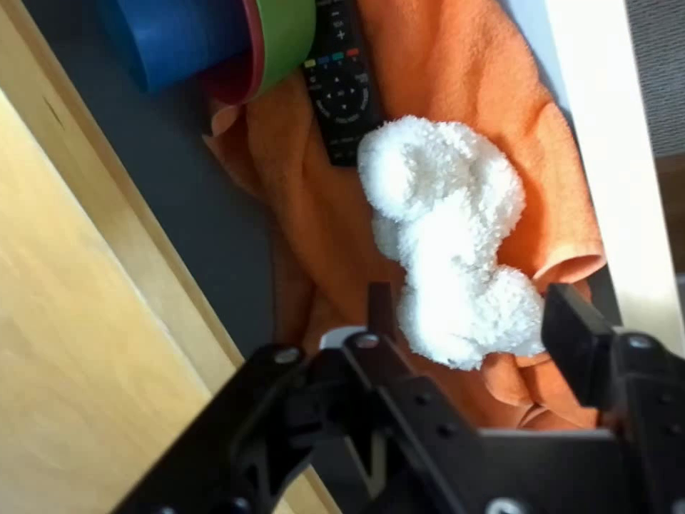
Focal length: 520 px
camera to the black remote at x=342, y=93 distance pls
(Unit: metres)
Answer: Roughly 0.359 m
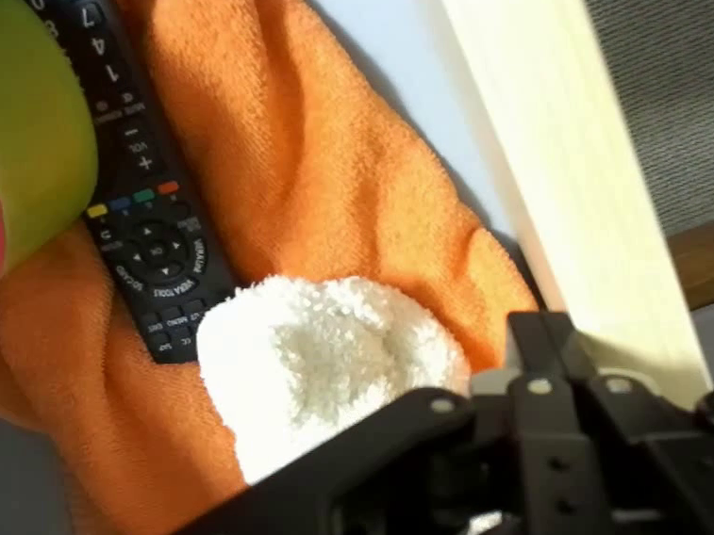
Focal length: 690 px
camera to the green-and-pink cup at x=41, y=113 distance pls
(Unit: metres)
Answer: Roughly 0.222 m
